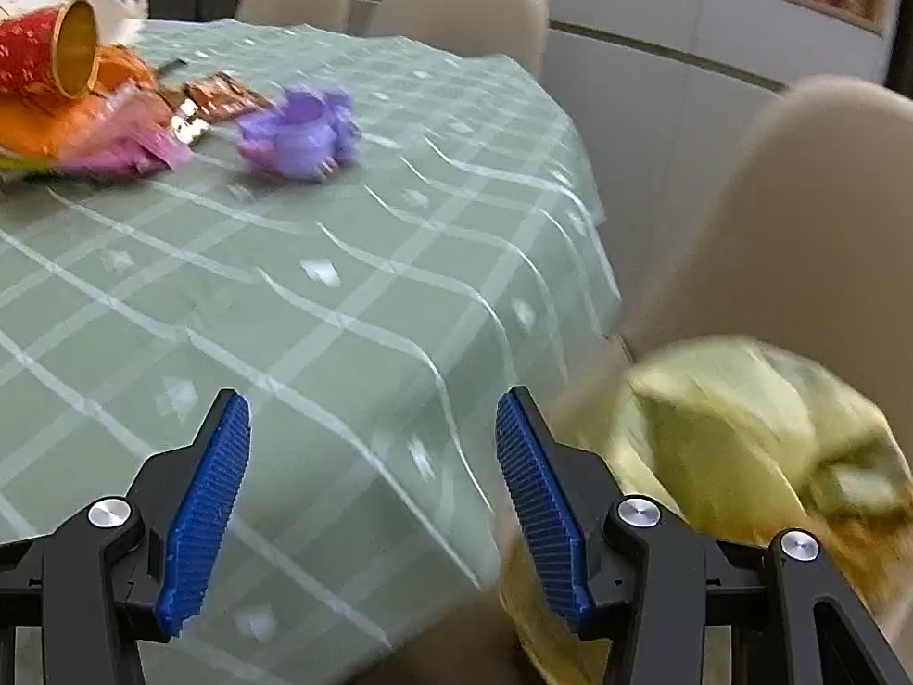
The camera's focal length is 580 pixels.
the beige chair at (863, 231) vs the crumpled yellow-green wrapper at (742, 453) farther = beige chair
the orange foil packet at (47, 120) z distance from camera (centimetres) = 31.5
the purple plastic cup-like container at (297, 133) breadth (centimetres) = 7.6
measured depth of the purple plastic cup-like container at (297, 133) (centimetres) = 33.2
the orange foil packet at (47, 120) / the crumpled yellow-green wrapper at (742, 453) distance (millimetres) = 459
